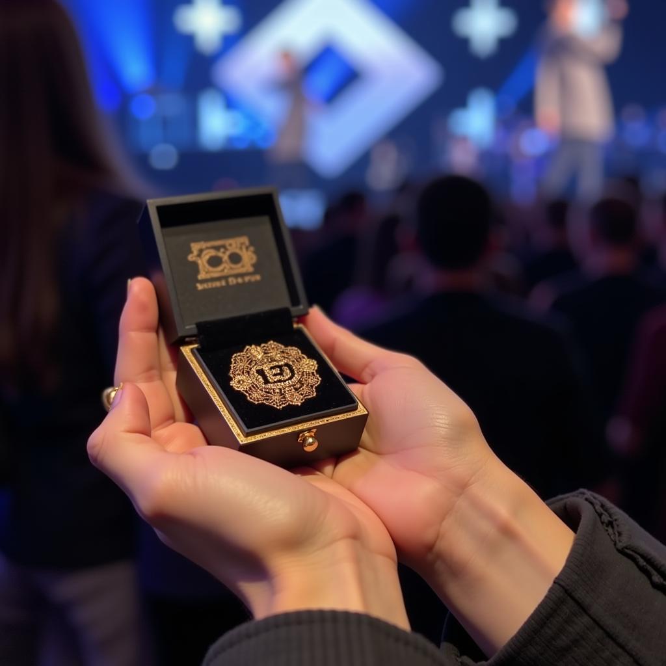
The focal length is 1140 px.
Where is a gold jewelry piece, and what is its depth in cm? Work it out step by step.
Pixel: (274, 375)
Edge pixels: (231, 367), (320, 382)
Apparent span = sqrt((320 - 231)^2 + (382 - 367)^2) = 90 px
Actual span: about 3.5 cm
Depth = focal length * actual span / apparent span = 1140 * 3.5 / 90 = 44.3 cm
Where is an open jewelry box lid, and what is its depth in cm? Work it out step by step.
Pixel: (219, 258)
Edge pixels: (146, 253), (298, 266)
Apparent span = sqrt((298 - 146)^2 + (266 - 253)^2) = 153 px
Actual span: about 6.4 cm
Depth = focal length * actual span / apparent span = 1140 * 6.4 / 153 = 47.7 cm
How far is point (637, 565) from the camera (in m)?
0.397
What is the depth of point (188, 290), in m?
0.465
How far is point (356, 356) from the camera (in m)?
0.475
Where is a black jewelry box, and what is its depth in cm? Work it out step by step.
Pixel: (245, 328)
Edge pixels: (183, 196), (307, 462)
Apparent span = sqrt((307 - 183)^2 + (462 - 196)^2) = 293 px
Actual span: about 11.7 cm
Depth = focal length * actual span / apparent span = 1140 * 11.7 / 293 = 45.5 cm
